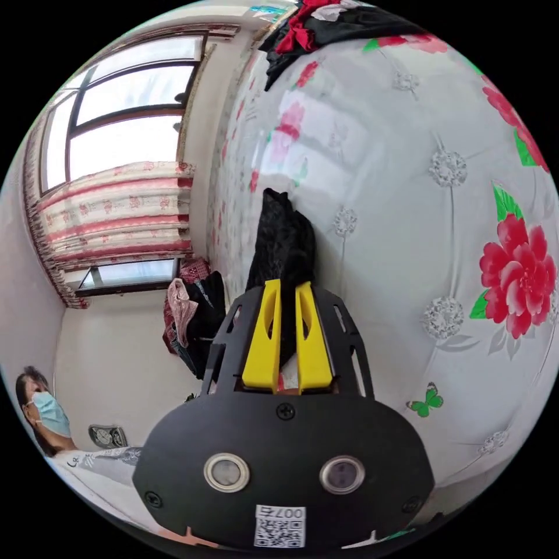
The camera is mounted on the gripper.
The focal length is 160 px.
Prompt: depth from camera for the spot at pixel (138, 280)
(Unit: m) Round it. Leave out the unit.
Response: 2.07

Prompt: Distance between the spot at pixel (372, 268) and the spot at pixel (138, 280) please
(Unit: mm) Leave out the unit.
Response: 3018

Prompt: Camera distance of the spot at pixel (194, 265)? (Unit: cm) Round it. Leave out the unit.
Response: 259

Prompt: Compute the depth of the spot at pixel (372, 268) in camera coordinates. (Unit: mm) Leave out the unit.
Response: 201

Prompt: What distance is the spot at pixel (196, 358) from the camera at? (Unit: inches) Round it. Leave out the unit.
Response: 50

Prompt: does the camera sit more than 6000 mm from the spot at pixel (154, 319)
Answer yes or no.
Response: no

